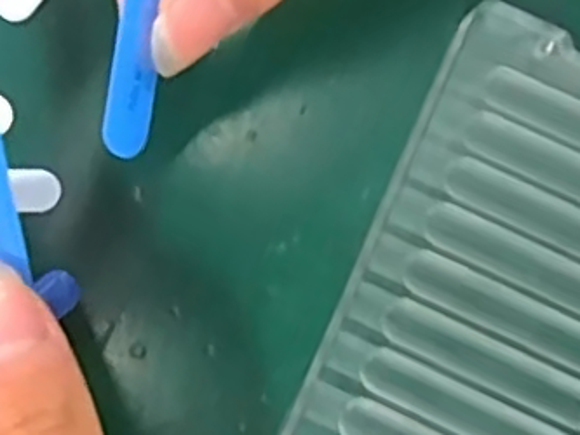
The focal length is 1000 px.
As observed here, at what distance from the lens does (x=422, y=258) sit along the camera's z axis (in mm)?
232

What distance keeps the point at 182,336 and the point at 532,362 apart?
7.9cm

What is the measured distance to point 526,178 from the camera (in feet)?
0.777

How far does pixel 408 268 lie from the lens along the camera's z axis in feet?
0.758

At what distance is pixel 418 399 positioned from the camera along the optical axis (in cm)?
22.9

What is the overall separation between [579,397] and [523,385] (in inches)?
0.49

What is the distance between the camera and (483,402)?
231 mm

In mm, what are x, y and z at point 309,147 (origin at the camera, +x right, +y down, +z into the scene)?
(4, -17, 241)

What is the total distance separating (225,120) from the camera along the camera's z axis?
0.785ft

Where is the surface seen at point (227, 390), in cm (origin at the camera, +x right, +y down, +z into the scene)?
(-1.5, 4.0, 23.6)

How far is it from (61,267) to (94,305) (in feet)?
0.039

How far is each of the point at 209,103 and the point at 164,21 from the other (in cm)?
6.5

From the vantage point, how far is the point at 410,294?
231mm

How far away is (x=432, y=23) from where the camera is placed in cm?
24.7

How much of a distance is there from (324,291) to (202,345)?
0.031 metres

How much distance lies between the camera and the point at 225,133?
239 mm

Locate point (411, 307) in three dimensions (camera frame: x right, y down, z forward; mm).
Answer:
(27, 20, 230)

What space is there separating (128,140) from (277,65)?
73 mm
